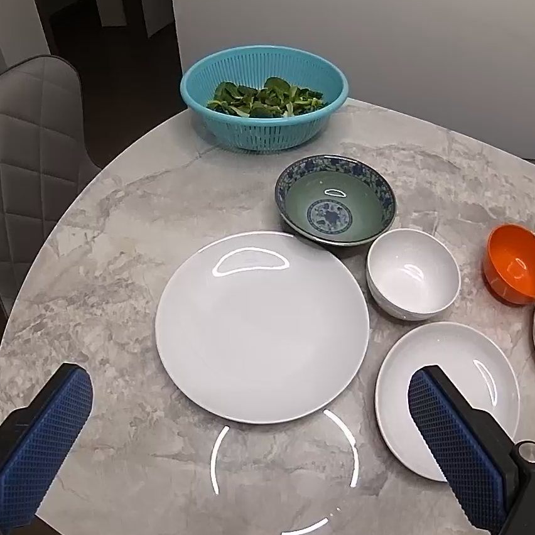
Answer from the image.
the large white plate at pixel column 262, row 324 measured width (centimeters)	24.8
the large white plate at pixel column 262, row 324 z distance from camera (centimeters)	43.8
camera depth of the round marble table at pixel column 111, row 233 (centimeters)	53.2
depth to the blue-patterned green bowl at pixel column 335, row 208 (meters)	0.539
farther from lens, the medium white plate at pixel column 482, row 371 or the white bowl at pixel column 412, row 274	white bowl
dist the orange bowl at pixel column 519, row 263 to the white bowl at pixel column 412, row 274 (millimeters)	178
